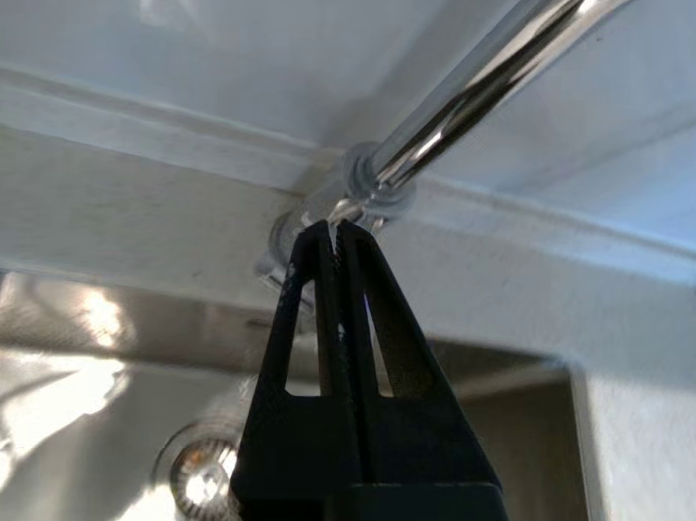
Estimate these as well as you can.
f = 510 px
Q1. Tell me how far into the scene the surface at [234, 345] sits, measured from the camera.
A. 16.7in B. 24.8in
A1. A

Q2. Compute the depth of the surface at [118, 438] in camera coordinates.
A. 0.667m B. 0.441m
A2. B

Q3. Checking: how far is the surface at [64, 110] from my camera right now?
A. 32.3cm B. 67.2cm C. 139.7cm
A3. A

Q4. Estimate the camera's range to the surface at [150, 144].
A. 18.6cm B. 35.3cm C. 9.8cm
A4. B

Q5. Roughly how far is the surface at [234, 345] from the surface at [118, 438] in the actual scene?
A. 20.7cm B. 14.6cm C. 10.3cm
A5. B

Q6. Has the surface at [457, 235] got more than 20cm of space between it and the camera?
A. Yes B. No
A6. A

